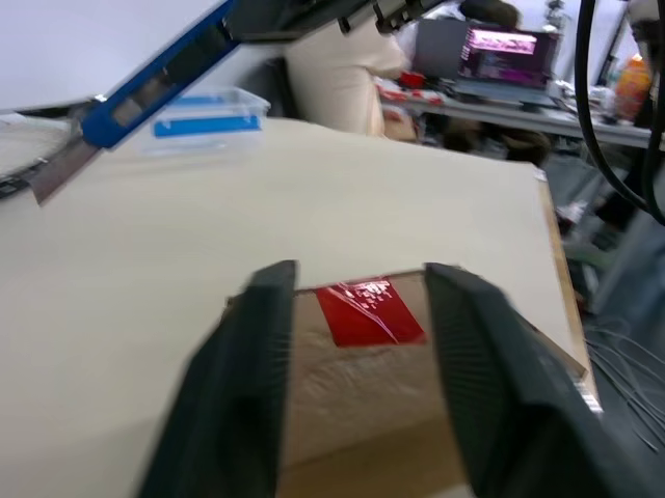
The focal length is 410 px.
> Point x=248, y=287 vs point x=538, y=170: is the first one farther from the camera?
No
> Point x=464, y=295 vs point x=11, y=199: is the first one farther from the camera?
No
> Point x=483, y=305 vs point x=537, y=252: is the first one farther from the camera?
No
> How far does point x=534, y=180 lie from the point of view of this shot? Use a full sentence.
Looking through the camera, point x=534, y=180 is about 60.0 cm away.
